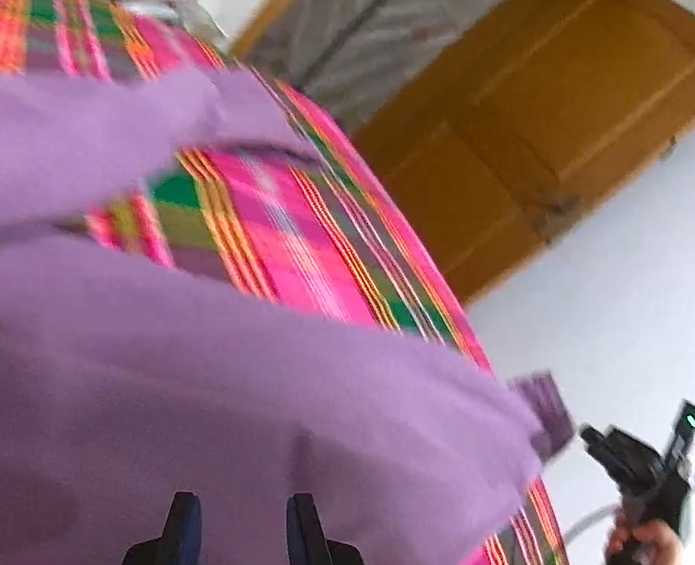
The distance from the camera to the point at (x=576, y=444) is 131.3 centimeters.
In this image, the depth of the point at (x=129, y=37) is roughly 40.4 centimeters.
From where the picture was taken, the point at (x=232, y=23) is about 126.1 centimeters away.
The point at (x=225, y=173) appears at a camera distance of 31.8 centimeters.
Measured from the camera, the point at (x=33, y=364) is 11.5 centimeters away.
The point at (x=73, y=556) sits 8.9 centimeters from the camera.
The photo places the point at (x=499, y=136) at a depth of 154.8 centimeters.
